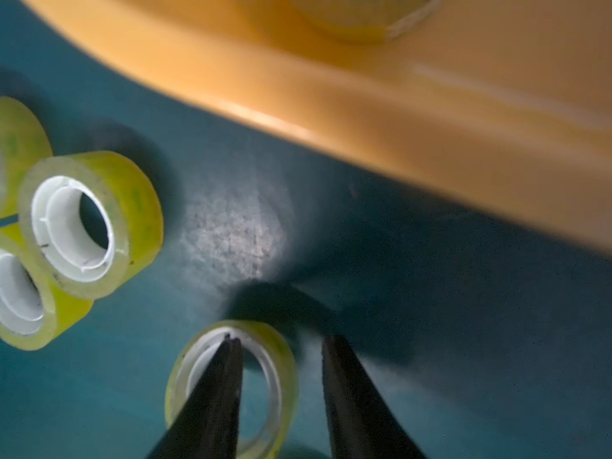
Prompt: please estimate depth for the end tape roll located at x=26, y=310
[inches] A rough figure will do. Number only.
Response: 5

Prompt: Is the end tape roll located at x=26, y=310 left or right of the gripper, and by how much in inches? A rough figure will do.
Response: left by 4

